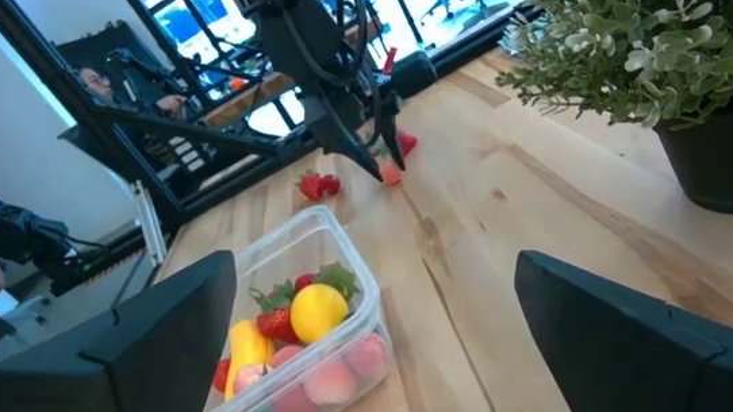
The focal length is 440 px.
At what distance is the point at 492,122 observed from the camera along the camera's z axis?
1.644 feet

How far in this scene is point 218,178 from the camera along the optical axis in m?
0.79

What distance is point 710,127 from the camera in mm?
226

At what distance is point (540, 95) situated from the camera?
248 millimetres

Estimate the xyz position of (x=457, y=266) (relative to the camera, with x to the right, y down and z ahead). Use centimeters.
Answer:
(7.0, 4.7, 34.1)

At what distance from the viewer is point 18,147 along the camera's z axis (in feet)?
10.58

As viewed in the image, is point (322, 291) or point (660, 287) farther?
point (322, 291)

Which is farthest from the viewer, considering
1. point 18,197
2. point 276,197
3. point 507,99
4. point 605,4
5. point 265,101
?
point 18,197

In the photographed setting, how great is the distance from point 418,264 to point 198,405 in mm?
293

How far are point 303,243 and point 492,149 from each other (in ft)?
0.71

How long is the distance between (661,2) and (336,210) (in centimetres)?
37.4

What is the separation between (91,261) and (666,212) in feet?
2.87

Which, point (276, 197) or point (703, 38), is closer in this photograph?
point (703, 38)

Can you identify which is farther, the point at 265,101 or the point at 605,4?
the point at 265,101

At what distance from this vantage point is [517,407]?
0.768 feet

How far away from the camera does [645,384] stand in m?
0.07

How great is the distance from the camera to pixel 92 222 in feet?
11.53

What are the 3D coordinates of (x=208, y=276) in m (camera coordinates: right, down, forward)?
(-0.032, 0.014, 0.087)

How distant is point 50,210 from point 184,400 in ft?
13.75

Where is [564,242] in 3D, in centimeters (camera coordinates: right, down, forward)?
(13.6, 2.5, 30.8)

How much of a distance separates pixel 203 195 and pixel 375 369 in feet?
1.90

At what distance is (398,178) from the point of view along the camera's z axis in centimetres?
49.3

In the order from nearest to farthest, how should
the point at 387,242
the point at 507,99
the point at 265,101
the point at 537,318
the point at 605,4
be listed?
the point at 537,318
the point at 605,4
the point at 387,242
the point at 507,99
the point at 265,101
